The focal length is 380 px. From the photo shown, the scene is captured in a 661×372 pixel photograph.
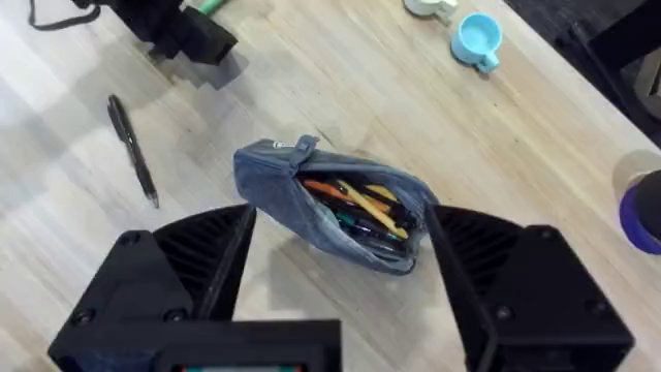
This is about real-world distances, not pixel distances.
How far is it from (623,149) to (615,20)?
1.446m

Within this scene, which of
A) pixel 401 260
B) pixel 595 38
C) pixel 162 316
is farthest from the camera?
pixel 595 38

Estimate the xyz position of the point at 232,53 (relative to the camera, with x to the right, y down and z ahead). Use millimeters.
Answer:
(-129, -162, 477)

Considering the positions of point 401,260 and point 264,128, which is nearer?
point 401,260

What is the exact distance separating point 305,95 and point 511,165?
280 mm

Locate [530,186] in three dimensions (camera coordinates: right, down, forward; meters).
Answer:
(0.251, 0.007, 0.485)

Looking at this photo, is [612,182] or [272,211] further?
[612,182]

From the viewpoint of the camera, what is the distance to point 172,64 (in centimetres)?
46.8

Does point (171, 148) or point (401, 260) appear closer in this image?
point (401, 260)

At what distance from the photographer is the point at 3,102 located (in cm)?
44.4

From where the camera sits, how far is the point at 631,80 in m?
1.470

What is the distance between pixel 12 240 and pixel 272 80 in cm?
34.7

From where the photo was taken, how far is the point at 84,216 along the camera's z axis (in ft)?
1.421

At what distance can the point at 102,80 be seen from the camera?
45.8 cm

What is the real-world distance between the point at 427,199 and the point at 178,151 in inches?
11.62

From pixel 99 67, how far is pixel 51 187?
6.05 inches

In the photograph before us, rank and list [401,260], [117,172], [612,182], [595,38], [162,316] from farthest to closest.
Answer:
1. [595,38]
2. [612,182]
3. [117,172]
4. [401,260]
5. [162,316]

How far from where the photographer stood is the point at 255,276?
0.439 m

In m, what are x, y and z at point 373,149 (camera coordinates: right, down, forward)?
(0.048, -0.040, 0.474)

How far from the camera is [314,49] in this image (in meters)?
0.488

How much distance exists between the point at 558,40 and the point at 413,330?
1.522 m

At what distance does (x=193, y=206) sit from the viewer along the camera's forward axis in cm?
44.5

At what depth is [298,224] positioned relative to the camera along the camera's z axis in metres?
0.416
